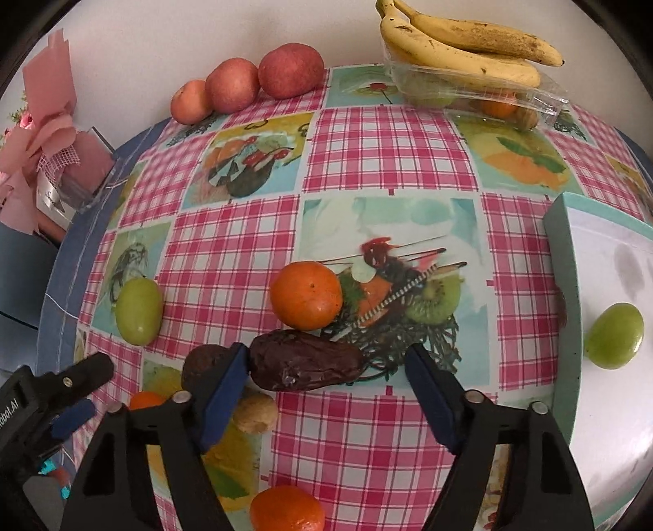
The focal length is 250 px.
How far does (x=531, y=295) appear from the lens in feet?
0.367

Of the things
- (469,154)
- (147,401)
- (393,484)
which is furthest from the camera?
(469,154)

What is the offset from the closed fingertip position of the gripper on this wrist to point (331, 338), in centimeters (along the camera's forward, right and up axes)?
(0.3, 0.2, 0.5)

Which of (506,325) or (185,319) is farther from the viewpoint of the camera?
(185,319)

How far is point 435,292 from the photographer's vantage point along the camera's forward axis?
0.418 ft

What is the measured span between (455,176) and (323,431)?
0.178 metres

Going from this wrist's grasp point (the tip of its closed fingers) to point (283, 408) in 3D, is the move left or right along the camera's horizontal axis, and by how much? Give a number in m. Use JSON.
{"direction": "left", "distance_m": 0.024}

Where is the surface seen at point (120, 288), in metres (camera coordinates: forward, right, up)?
(0.188, -0.204, -0.008)

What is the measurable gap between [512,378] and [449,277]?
6.9 centimetres

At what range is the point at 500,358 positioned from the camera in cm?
10.6

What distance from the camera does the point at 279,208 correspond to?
0.548 ft

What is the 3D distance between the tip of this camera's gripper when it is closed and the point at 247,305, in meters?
0.057

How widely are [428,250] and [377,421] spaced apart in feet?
0.321

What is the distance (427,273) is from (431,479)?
11.5cm

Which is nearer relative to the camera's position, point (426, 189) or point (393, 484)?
point (393, 484)

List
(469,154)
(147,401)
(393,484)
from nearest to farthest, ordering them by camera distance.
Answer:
(393,484)
(147,401)
(469,154)

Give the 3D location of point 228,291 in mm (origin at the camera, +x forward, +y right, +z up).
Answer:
(156, -63, -7)

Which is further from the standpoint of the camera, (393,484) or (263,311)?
(263,311)

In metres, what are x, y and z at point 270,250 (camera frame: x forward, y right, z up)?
(0.159, -0.035, 0.019)

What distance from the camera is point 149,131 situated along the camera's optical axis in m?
0.333

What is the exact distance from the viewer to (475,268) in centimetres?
12.6

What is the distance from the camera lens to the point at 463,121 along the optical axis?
166 mm

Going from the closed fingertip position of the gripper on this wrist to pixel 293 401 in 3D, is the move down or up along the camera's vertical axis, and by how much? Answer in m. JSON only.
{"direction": "down", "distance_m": 0.029}

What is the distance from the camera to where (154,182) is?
229 mm

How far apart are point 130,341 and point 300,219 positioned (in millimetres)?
149

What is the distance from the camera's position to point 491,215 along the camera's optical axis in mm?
131

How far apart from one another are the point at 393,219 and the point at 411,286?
0.043 metres
